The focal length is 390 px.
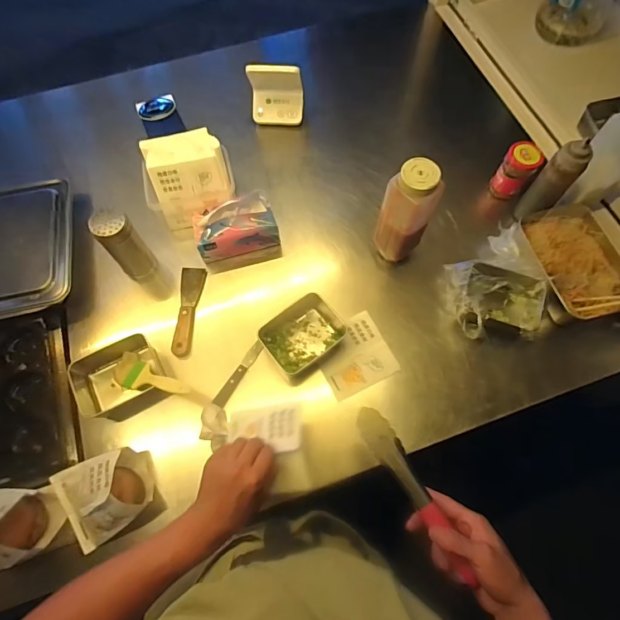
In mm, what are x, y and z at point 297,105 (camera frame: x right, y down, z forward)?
(-28, -462, 889)

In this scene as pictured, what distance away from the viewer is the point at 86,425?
0.668 m

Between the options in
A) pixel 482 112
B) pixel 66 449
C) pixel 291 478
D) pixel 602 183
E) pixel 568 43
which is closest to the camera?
pixel 291 478

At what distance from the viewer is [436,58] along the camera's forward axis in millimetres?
1170

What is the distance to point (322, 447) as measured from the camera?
0.659 metres

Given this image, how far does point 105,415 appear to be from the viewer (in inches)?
25.74

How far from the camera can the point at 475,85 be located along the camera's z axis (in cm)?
112.6

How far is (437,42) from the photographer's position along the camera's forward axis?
1.143 meters

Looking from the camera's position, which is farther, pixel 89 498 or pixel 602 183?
pixel 602 183

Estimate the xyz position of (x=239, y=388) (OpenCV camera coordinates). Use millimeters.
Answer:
(-126, 140, 700)

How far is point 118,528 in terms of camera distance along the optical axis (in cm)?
59.1

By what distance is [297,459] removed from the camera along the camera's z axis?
547mm

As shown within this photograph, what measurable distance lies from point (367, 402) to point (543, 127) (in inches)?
29.66

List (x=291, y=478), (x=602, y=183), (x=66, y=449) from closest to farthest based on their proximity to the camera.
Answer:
(x=291, y=478) → (x=66, y=449) → (x=602, y=183)

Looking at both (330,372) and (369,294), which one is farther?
(369,294)

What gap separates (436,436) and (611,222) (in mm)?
573

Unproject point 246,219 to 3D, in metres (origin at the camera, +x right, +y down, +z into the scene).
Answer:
(-0.119, -0.170, 0.739)

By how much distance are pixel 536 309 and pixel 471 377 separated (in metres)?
0.163

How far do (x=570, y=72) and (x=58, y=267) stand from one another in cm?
128.3

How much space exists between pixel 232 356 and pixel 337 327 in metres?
0.214

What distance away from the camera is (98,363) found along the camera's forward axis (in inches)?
27.33

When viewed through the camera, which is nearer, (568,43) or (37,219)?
(37,219)

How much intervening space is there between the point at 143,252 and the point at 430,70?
1.033 metres
